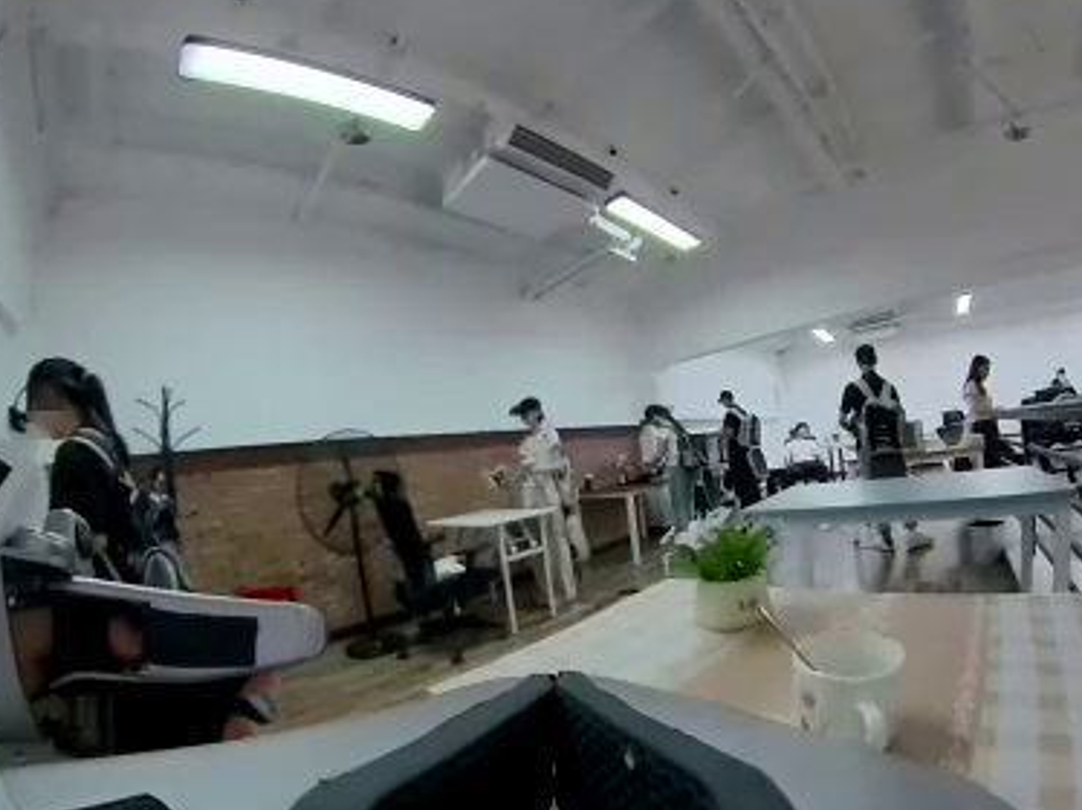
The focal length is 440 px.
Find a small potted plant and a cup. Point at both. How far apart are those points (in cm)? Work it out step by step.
Small potted plant: at (718, 548), depth ~ 63.1 cm
Cup: at (834, 707), depth ~ 29.1 cm
Gap in the image plane ~ 7.7 cm
Depth gap = 63.1 - 29.1 = 34.0 cm
Distance = sqrt(gap in the image plane**2 + depth gap**2) = sqrt(7.7**2 + 34.0**2) = 34.9 cm
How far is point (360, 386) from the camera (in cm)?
305.5
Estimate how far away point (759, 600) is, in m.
0.622
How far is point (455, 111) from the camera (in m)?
2.142
